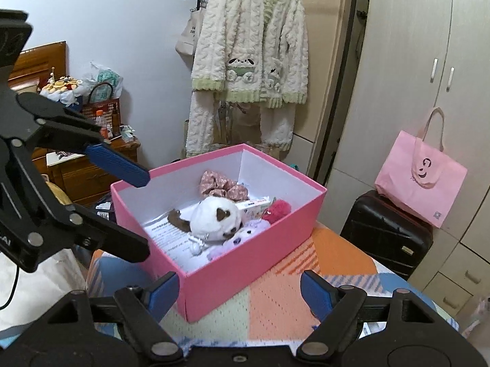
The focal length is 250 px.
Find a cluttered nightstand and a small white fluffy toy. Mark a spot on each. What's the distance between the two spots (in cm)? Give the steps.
Cluttered nightstand: at (83, 181), depth ≈ 102.4 cm
Small white fluffy toy: at (215, 219), depth ≈ 38.4 cm
Difference in the image plane ≈ 71.8 cm
Depth difference = 102.4 − 38.4 = 64.0 cm
Straight-line distance = √(difference in the image plane² + depth difference²) = √(71.8² + 64.0²) = 96.2 cm
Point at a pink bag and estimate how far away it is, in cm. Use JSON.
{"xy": [420, 178], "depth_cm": 75.0}
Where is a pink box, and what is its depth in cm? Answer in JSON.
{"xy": [208, 287], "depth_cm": 28.3}
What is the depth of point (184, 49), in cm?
122.0
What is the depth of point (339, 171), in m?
1.107
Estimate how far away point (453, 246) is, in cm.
81.6
